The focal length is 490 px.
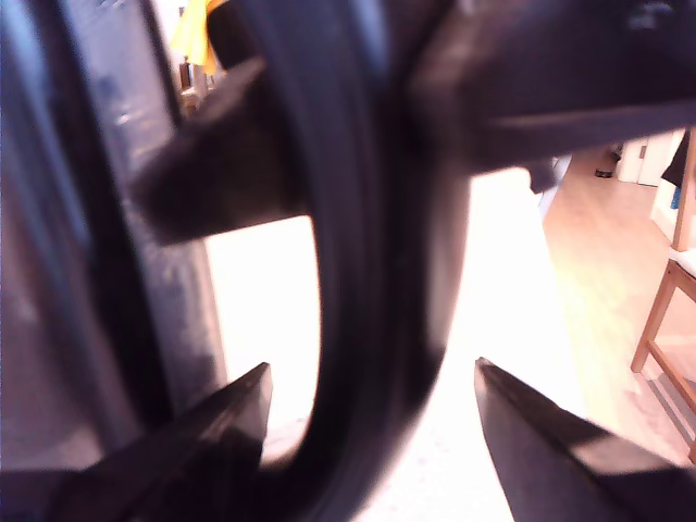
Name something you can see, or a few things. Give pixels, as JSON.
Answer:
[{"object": "handle", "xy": [348, 273]}]

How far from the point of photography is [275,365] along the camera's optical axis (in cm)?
28.3

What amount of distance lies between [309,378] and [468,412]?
0.285ft

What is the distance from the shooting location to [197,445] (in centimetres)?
8.9

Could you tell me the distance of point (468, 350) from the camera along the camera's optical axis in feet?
0.97

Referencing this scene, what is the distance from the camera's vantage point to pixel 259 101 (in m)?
0.09

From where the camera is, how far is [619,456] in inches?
3.21

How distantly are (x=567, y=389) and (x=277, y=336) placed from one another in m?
0.17

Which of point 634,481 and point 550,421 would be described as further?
point 550,421

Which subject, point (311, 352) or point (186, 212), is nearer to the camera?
point (186, 212)

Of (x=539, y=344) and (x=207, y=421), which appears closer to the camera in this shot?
(x=207, y=421)

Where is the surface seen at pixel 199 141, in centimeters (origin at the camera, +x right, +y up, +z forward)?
(-2.7, 2.2, 8.2)

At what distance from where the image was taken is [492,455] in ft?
0.39

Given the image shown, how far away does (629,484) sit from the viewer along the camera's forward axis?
6.8cm

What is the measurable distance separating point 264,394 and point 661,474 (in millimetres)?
86

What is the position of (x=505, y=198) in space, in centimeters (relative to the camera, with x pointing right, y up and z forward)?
(16.9, 8.5, 57.5)

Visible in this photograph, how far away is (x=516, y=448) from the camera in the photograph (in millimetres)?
104

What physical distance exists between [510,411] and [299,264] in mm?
316
